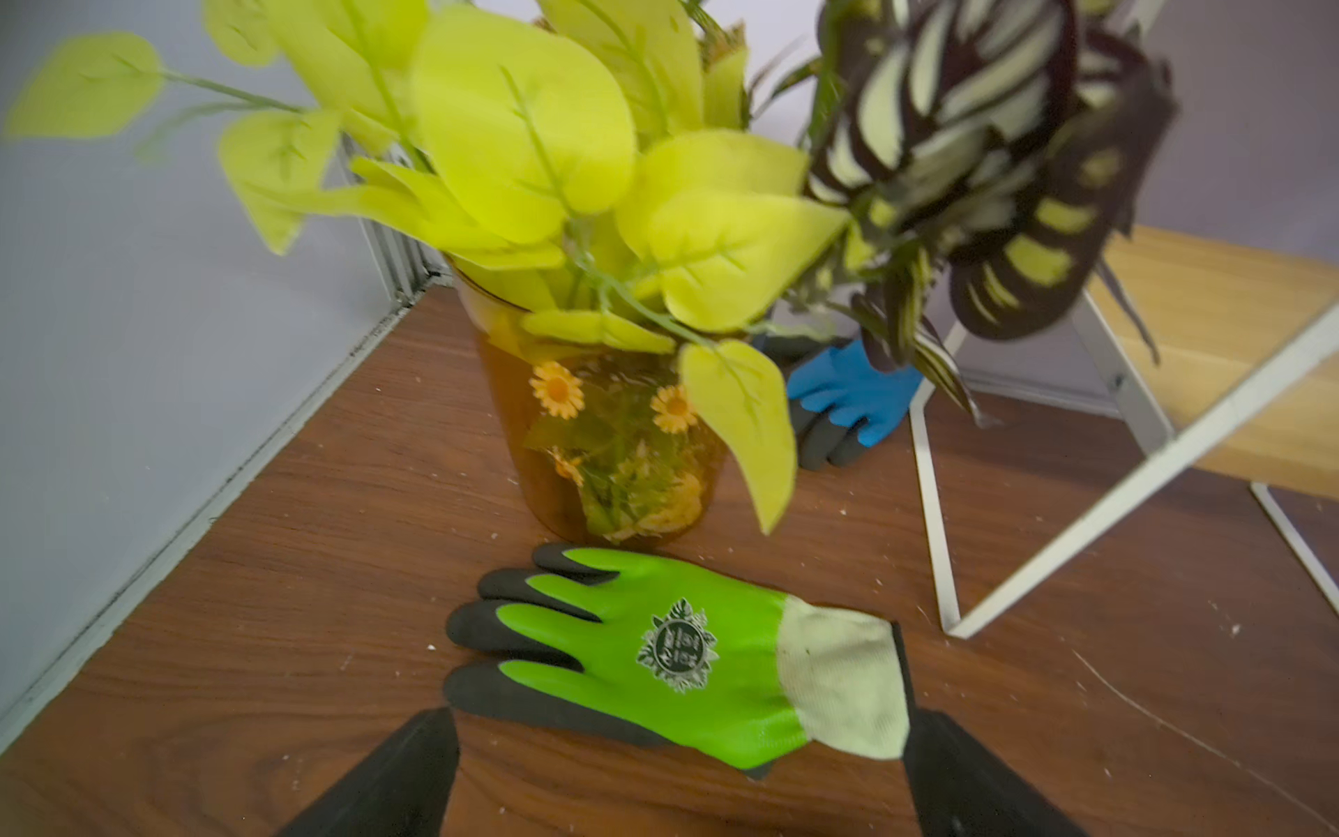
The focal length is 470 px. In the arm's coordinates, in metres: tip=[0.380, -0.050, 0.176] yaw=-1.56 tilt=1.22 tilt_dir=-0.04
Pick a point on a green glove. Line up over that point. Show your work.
Green glove: at (651, 652)
Going straight down, the gripper lands at: (626, 825)
Offset right in the image ≈ 0.009 m
Offset up in the image ≈ 0.065 m
Image right, in the arm's axes = (cos(yaw), sin(yaw)) = (cos(-1.56), sin(-1.56)) = (0.011, -1.000)
Image up, in the arm's axes = (-sin(yaw), cos(yaw)) = (1.000, 0.011)
Move = offset right · image right + offset up · image up = 0.009 · (0.011, -1.000) + 0.065 · (1.000, 0.011) = (0.065, -0.008) m
New position = tip + move = (0.380, -0.050) + (0.065, -0.008) = (0.445, -0.058) m
Distance to move = √(0.065² + (-0.008)²) = 0.065 m
Lined up before moving (within 0.02 m)? 0.065 ≥ 0.02, so no
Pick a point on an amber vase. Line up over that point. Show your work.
Amber vase: at (601, 448)
Going straight down, the gripper lands at: (626, 825)
Offset right in the image ≈ -0.025 m
Offset up in the image ≈ 0.128 m
Image right, in the arm's axes = (cos(yaw), sin(yaw)) = (cos(-1.56), sin(-1.56)) = (0.011, -1.000)
Image up, in the arm's axes = (-sin(yaw), cos(yaw)) = (1.000, 0.011)
Move = offset right · image right + offset up · image up = -0.025 · (0.011, -1.000) + 0.128 · (1.000, 0.011) = (0.128, 0.026) m
New position = tip + move = (0.380, -0.050) + (0.128, 0.026) = (0.508, -0.024) m
Distance to move = √(0.128² + 0.026²) = 0.131 m
Lined up before moving (within 0.02 m)? 0.131 ≥ 0.02, so no
